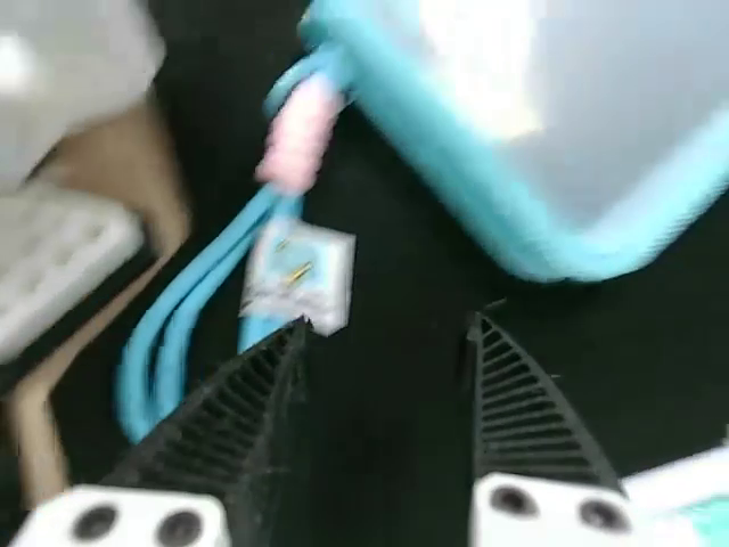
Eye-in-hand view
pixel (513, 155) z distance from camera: 17.8 cm
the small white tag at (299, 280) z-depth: 16.2 cm
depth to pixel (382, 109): 17.0 cm
